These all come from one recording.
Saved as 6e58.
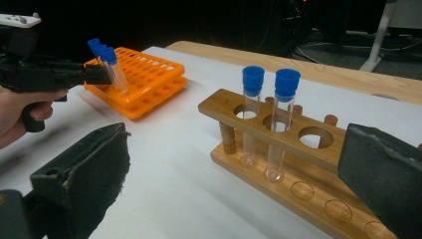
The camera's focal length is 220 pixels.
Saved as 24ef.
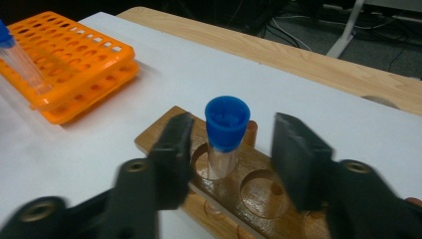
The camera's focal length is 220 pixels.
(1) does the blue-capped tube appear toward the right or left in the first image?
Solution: right
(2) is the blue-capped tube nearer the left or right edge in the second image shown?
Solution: left
